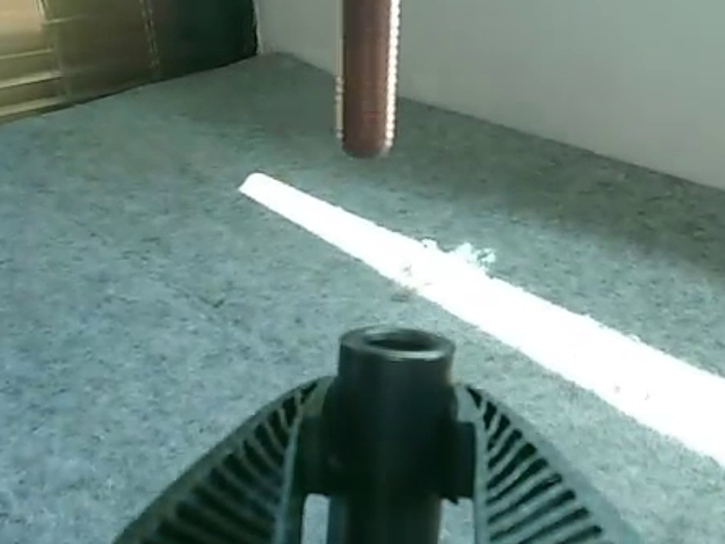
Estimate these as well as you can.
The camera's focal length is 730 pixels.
> From this vantage point, how far off is pixel (596, 453) (inches)? Digits only.
11.1
> Which would the camera see as farther away: pixel (395, 231) or pixel (698, 355)?
pixel (395, 231)
> From where the camera stands, is pixel (631, 350) or pixel (443, 152) closer?
pixel (631, 350)
> Now determine: pixel (542, 415) or pixel (649, 281), which is farther from the camera?
pixel (649, 281)
> Quick check: how far is pixel (395, 231) from pixel (631, 350) (inches)? Digits only.
6.4
> What is the distance between pixel (443, 152) and pixel (698, 355), measured point to point (inches)? Digits only.
10.4
